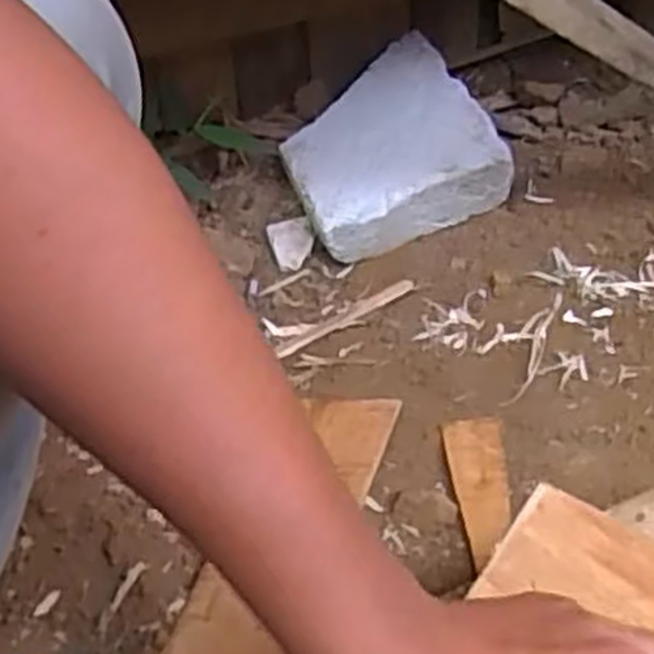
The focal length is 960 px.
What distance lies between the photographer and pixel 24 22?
27.2 centimetres

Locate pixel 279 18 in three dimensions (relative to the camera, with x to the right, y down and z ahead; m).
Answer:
(-0.048, -0.305, 0.924)

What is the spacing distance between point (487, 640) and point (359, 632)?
5.5 centimetres

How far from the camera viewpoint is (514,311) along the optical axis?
2.709 ft

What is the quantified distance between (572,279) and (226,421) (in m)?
0.61

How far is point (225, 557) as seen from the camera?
1.047 feet

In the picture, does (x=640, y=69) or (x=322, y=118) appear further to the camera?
(x=322, y=118)

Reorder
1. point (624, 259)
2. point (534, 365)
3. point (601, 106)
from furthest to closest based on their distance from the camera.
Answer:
1. point (601, 106)
2. point (624, 259)
3. point (534, 365)

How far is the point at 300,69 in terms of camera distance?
1044mm

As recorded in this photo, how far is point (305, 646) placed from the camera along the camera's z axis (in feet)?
1.07

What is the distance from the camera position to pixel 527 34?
1.06 m

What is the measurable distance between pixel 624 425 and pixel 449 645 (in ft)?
1.40

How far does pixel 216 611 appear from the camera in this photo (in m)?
0.66

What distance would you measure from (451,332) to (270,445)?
1.735 feet

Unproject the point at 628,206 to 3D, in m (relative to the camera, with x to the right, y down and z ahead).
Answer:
(0.303, -0.121, 0.940)

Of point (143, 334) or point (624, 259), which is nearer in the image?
point (143, 334)

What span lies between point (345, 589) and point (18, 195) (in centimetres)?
15.9

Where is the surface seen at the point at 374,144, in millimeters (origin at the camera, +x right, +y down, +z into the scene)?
(47, -180, 931)

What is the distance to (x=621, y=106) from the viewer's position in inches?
41.08

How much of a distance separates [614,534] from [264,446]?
0.21m

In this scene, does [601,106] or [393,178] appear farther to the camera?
[601,106]

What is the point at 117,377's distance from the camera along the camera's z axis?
29.0cm

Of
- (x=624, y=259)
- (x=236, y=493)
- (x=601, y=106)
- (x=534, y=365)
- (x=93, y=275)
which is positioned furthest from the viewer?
(x=601, y=106)
